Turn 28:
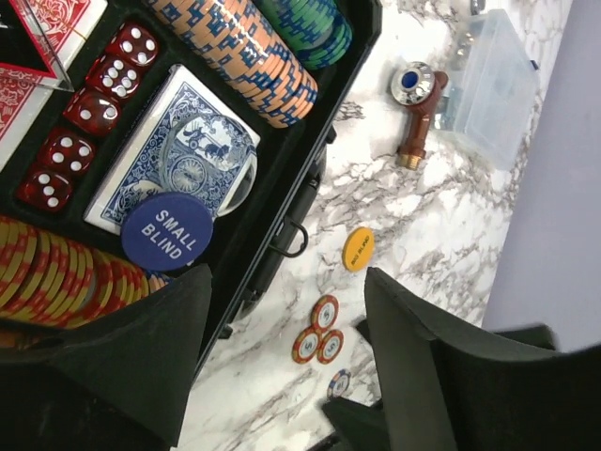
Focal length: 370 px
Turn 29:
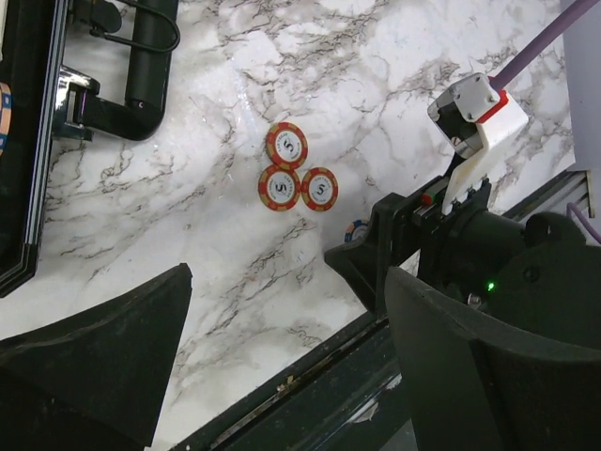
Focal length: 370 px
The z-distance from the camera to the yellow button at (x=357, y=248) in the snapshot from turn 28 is 15.0 in.
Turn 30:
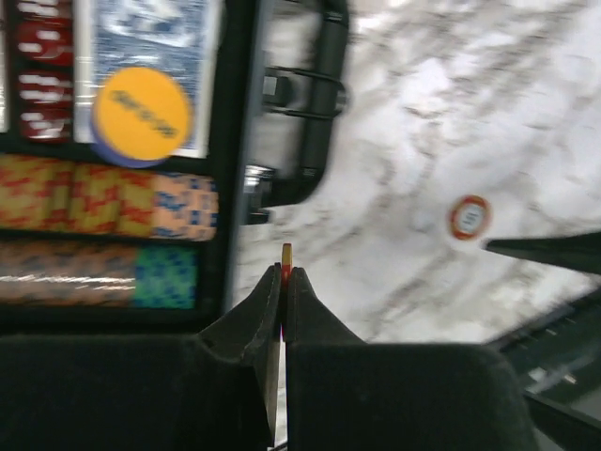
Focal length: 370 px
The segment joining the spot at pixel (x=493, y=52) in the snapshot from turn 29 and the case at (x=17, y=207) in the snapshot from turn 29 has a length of 21.3 in.
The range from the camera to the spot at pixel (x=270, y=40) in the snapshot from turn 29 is 11.7 in.
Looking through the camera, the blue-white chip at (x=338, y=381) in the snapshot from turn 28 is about 17.0 in away.
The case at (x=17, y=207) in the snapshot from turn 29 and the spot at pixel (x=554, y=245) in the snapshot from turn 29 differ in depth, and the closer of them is the spot at pixel (x=554, y=245) in the snapshot from turn 29.
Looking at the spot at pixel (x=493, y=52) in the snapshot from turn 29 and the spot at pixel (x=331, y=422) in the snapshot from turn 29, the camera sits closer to the spot at pixel (x=331, y=422) in the snapshot from turn 29.
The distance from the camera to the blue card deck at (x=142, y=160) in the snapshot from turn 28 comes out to 7.1 in.
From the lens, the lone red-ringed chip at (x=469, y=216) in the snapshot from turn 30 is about 12.3 in away.
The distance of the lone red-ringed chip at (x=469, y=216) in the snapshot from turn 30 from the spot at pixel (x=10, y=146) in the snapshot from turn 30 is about 12.6 in.
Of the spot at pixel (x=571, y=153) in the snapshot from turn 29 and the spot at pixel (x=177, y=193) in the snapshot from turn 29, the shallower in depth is the spot at pixel (x=177, y=193) in the snapshot from turn 29.
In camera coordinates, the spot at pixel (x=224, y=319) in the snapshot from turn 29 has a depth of 11.4 in.
